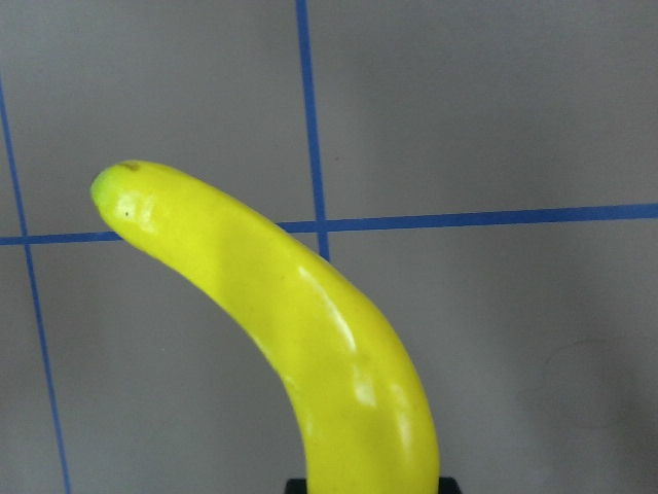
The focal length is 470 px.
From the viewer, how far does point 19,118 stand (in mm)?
562

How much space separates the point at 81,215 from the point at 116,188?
1.533 ft

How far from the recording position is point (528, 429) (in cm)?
38.4

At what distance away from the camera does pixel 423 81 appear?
367 millimetres

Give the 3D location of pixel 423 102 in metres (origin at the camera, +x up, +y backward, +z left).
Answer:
(0.111, -0.370, -0.073)

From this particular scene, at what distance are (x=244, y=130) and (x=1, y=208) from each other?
1.251 ft

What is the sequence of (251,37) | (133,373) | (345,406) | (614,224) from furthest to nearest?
(133,373), (251,37), (614,224), (345,406)

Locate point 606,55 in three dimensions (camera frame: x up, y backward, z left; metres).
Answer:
(0.127, -0.316, -0.185)

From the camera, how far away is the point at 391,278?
1.339 ft

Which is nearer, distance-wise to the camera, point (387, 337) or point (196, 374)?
point (387, 337)

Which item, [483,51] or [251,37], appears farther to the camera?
[251,37]

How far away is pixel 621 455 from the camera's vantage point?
35.9cm

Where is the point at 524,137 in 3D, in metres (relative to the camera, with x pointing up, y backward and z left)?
(0.079, -0.345, -0.142)

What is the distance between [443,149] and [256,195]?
0.178m

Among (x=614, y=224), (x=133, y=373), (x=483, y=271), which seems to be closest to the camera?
(x=614, y=224)

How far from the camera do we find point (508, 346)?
379 millimetres

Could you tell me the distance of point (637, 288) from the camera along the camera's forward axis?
0.334 m

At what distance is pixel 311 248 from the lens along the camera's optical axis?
0.433 m

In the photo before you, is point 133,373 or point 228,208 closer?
point 228,208

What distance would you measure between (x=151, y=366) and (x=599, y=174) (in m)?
0.488

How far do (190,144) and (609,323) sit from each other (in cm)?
39.4

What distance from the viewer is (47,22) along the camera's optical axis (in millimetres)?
513

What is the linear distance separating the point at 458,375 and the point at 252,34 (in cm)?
34.4
